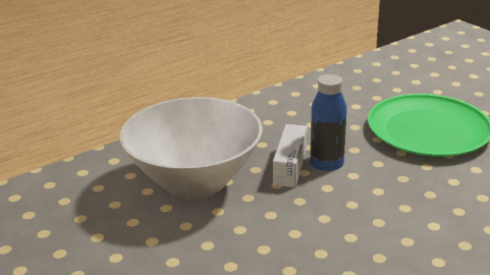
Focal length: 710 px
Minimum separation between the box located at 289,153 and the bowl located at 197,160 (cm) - 3 centimetres
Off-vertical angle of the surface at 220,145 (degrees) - 35 deg
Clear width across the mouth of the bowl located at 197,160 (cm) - 16 centimetres
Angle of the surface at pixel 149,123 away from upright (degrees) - 28 deg
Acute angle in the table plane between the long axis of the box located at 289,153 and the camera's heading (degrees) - 13 deg
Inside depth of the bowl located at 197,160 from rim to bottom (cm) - 7 centimetres
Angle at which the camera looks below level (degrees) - 31 deg
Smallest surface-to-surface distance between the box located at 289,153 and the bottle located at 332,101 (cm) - 1 centimetre
